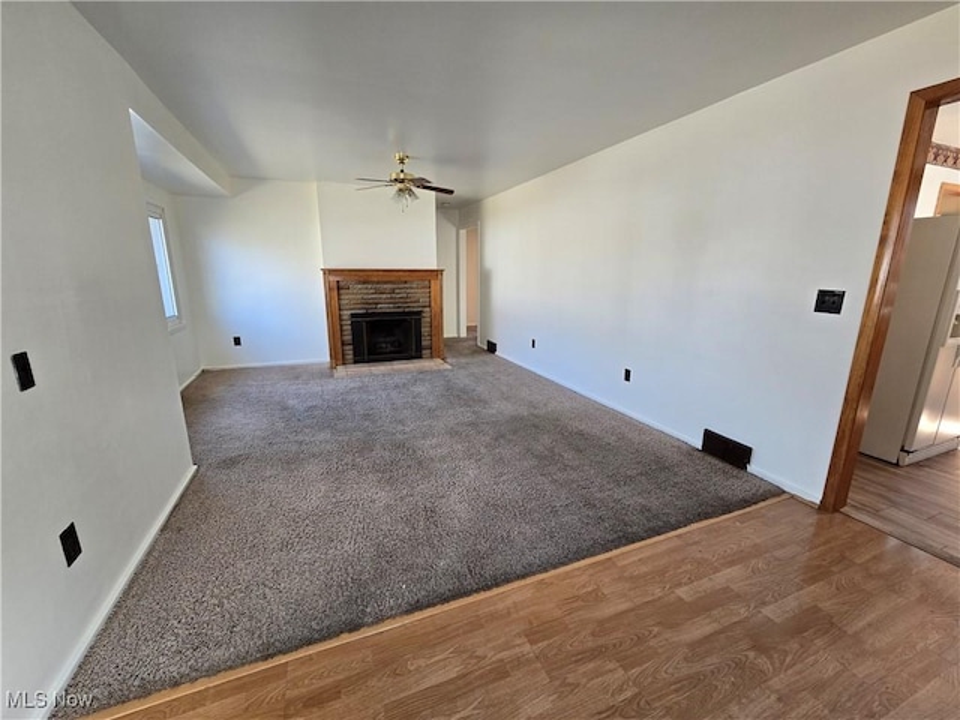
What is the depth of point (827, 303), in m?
2.16
